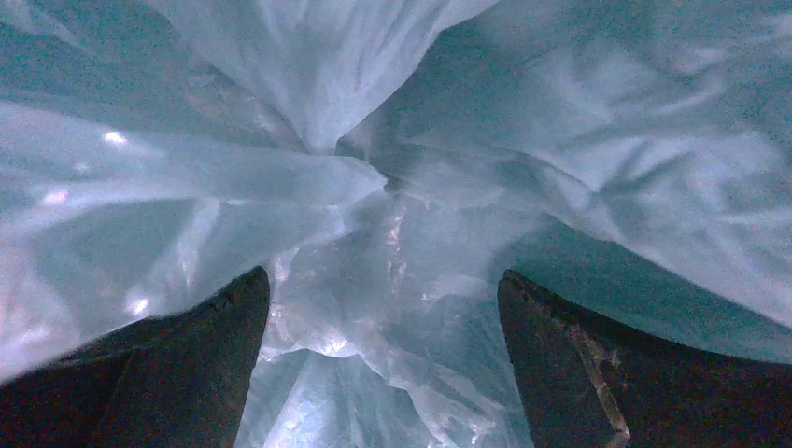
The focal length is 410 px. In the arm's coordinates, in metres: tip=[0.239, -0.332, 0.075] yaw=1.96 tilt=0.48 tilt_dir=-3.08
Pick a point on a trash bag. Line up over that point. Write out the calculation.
Trash bag: at (391, 149)
Spot straight below the gripper: (382, 275)
Offset right in the picture ≈ 0.001 m
Offset up in the picture ≈ 0.049 m
Picture right, in the arm's axes = (cos(yaw), sin(yaw)) = (cos(1.96), sin(1.96)) = (-0.379, 0.925)
Picture up, in the arm's axes = (-sin(yaw), cos(yaw)) = (-0.925, -0.379)
Move = offset right × picture right + offset up × picture up = 0.001 × (-0.379, 0.925) + 0.049 × (-0.925, -0.379) = (-0.046, -0.018) m
New position = tip + move = (0.239, -0.332) + (-0.046, -0.018) = (0.193, -0.350) m
Length of the move = √((-0.046)² + (-0.018)²) = 0.049 m
Lined up already (within 0.02 m)? 0.049 ≥ 0.02, so no
